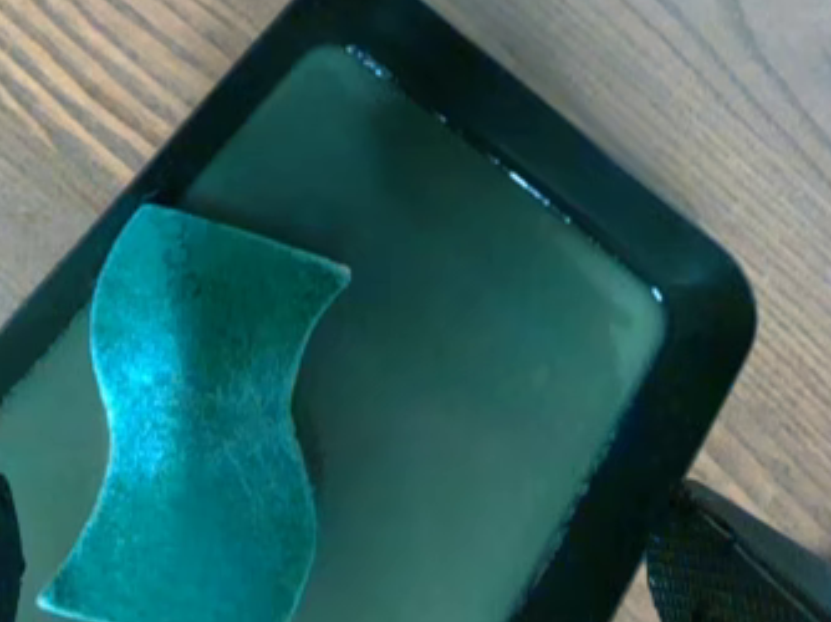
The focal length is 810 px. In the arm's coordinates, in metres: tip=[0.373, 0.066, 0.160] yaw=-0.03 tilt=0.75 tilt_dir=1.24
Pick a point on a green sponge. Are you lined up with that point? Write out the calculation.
Green sponge: pixel (195, 436)
Where the gripper would land if it went straight down: (206, 475)
Offset right in the picture ≈ -0.003 m
Offset up in the picture ≈ 0.011 m
Picture right, in the arm's axes = (cos(yaw), sin(yaw)) = (cos(-0.03), sin(-0.03)) = (1.000, -0.030)
Picture up, in the arm's axes = (-sin(yaw), cos(yaw)) = (0.030, 1.000)
Move = offset right × picture right + offset up × picture up = -0.003 × (1.000, -0.030) + 0.011 × (0.030, 1.000) = (-0.003, 0.011) m
Goal = tip + move = (0.373, 0.066) + (-0.003, 0.011) = (0.370, 0.077) m
Distance to move = √((-0.003)² + 0.011²) = 0.011 m
Lined up (within 0.02 m)? 0.011 < 0.02, so yes
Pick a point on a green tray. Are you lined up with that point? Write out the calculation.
Green tray: pixel (531, 312)
Where the gripper would land if it went straight down: (206, 475)
Offset right in the picture ≈ 0.115 m
Offset up in the picture ≈ 0.054 m
Picture right, in the arm's axes = (cos(yaw), sin(yaw)) = (cos(-0.03), sin(-0.03)) = (1.000, -0.030)
Picture up, in the arm's axes = (-sin(yaw), cos(yaw)) = (0.030, 1.000)
Move = offset right × picture right + offset up × picture up = 0.115 × (1.000, -0.030) + 0.054 × (0.030, 1.000) = (0.117, 0.051) m
Goal = tip + move = (0.373, 0.066) + (0.117, 0.051) = (0.490, 0.117) m
Distance to move = √(0.117² + 0.051²) = 0.128 m
Lined up (within 0.02 m)? 0.128 ≥ 0.02, so no
